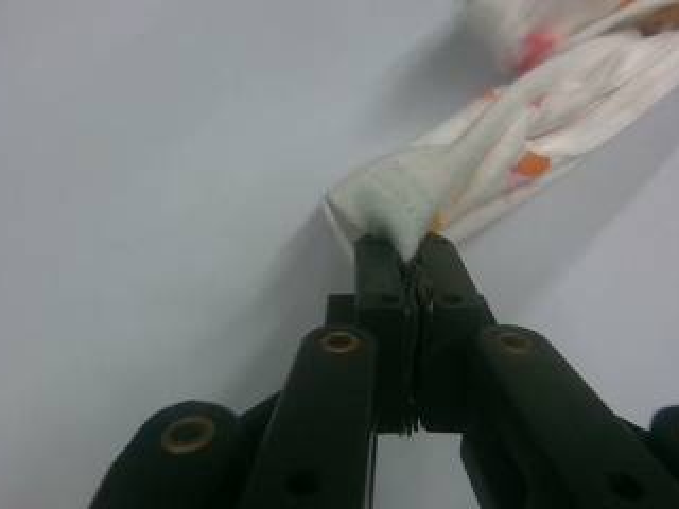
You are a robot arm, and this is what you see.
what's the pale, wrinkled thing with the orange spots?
a piece of cloth

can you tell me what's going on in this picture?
a dark two-fingered gripper is pinching the end of a crumpled piece of white fabric with orange and pink spots. the fabric stretches off toward the top right, over a plain pale surface.

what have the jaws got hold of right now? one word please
cloth

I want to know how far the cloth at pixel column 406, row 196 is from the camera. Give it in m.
Estimated at 0.105m.

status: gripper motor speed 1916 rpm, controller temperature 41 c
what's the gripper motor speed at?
1916 rpm

